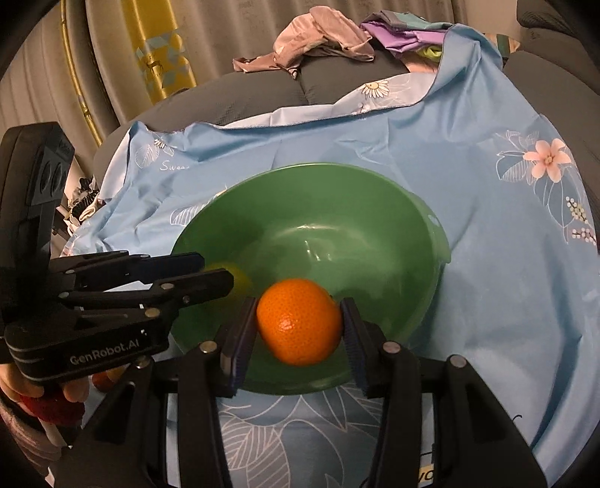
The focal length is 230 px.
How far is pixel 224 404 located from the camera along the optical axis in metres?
0.148

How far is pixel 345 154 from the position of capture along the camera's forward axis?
1.144 ft

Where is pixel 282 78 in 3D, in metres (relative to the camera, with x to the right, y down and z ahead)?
(-0.046, -0.412, 0.456)

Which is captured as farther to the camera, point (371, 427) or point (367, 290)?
point (367, 290)

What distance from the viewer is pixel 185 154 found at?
0.506 meters

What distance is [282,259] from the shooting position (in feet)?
0.792

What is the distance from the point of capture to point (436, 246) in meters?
0.125

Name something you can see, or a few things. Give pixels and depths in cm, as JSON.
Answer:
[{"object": "orange", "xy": [300, 326], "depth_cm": 9.3}]

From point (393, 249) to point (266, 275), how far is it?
12.7 centimetres

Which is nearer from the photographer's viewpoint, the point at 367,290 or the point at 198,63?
the point at 367,290

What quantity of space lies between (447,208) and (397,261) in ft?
0.436

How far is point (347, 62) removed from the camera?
41.6cm

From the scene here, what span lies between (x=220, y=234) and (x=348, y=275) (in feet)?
0.440

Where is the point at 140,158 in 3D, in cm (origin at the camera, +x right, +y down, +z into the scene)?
(-44.8, -24.2, 49.4)

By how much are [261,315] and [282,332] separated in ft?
0.046

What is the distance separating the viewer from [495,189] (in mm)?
261

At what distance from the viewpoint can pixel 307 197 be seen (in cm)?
23.9

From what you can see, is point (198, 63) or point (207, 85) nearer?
point (207, 85)
